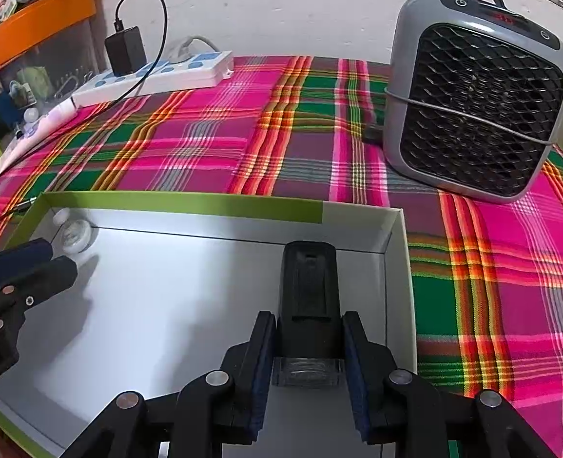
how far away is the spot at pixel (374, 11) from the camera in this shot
Around 14.5 inches.
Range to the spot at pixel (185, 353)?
Around 5.1 inches.
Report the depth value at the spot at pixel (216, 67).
Around 12.5 inches.
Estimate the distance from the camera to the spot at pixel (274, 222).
Around 6.0 inches.
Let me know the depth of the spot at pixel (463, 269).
Around 5.8 inches.
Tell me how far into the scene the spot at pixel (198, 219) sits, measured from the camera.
Around 6.3 inches.
